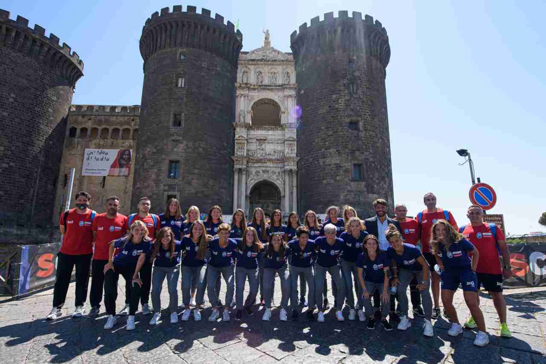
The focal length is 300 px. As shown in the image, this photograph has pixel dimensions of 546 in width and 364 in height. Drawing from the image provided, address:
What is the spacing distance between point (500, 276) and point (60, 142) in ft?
91.0

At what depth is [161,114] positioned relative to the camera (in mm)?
20422

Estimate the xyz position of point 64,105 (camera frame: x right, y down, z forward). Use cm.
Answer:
(-1647, -602, 2362)

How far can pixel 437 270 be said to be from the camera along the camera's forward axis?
18.2 feet

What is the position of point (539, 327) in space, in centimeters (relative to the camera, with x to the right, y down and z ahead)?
(414, 226, 464)

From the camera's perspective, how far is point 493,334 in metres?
4.34

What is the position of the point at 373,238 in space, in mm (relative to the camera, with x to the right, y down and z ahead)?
(1669, 935, 4945)

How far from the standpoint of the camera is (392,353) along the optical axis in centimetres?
373

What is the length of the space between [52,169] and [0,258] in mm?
18449

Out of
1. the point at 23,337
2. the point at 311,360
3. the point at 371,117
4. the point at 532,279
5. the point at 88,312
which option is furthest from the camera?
the point at 371,117

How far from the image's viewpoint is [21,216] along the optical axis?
19938 mm

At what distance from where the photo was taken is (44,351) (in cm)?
382

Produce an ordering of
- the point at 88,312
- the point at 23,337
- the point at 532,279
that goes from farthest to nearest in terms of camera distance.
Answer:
the point at 532,279 > the point at 88,312 > the point at 23,337

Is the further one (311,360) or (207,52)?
(207,52)

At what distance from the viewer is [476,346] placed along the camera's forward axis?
3.92 metres

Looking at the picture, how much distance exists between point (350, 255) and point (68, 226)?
5.20 metres

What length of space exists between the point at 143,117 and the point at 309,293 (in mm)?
20193

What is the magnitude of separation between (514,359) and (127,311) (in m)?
5.83

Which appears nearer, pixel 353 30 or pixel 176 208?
pixel 176 208

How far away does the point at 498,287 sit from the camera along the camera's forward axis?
4.49 m

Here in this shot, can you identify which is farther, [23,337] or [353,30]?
[353,30]

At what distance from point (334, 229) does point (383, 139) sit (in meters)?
17.1

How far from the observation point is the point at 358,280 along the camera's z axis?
5.12 metres
